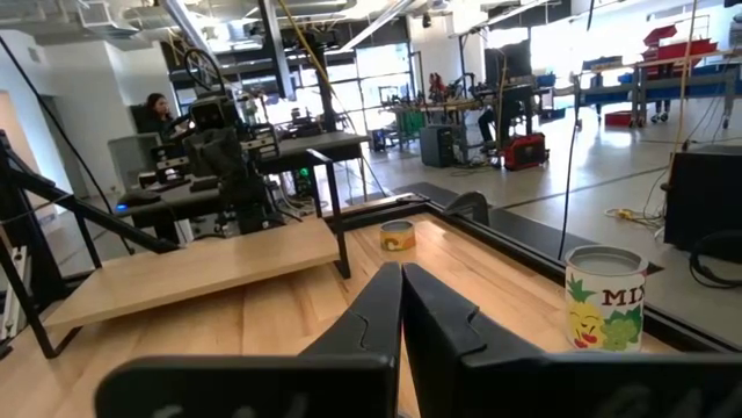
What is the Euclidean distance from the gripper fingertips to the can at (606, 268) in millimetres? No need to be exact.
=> Approximately 323 millimetres
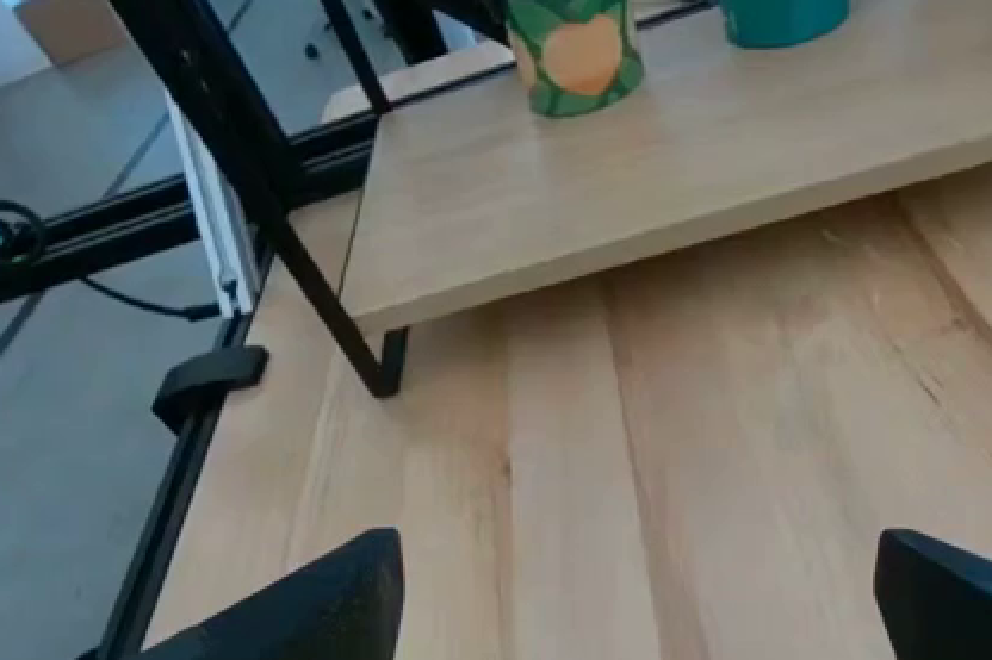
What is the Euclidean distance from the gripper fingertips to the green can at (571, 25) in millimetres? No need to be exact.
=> Approximately 331 millimetres
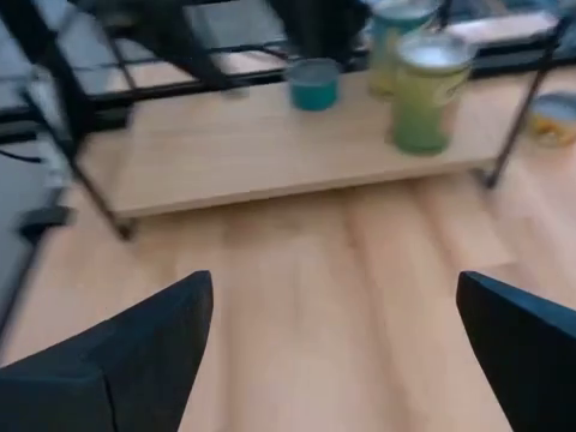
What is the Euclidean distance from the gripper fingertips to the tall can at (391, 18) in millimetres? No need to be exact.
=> Approximately 379 millimetres
